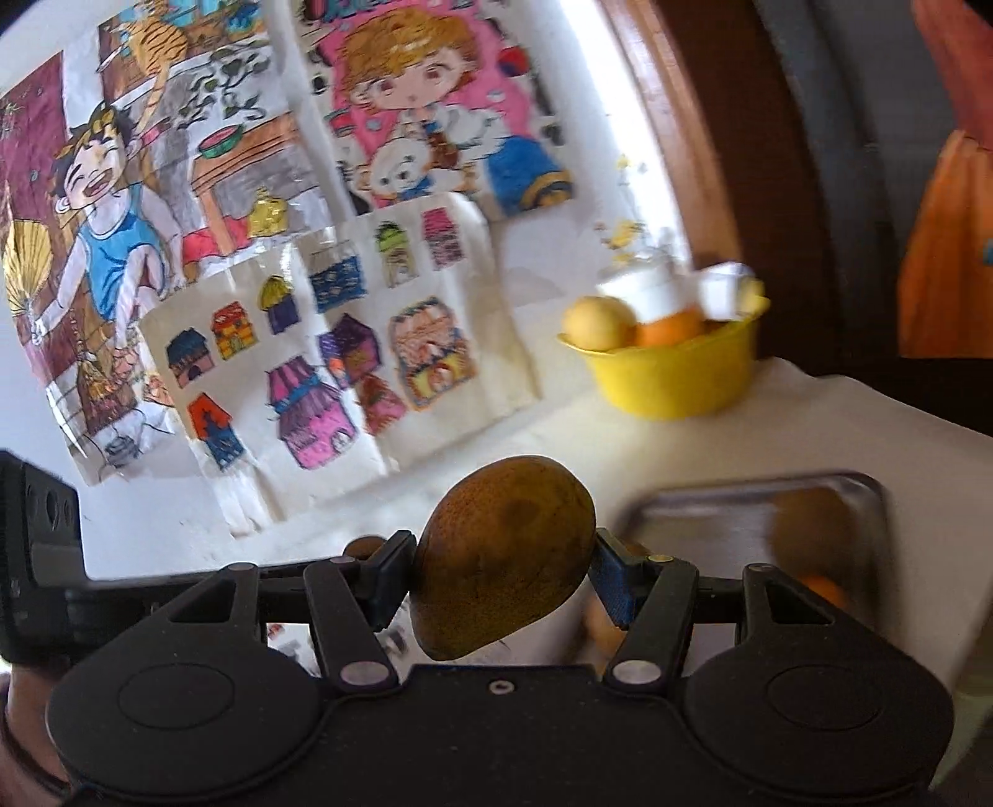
(1) If a radar at the camera scanned the scene, which of the yellow fruit at (599, 323) or the large brown fruit at (504, 552) would give the shorter echo delay?
Solution: The large brown fruit
(2) If the large brown fruit at (504, 552) and the yellow fruit at (599, 323) swapped places, would the large brown fruit at (504, 552) look smaller to the camera afterward?
Solution: Yes
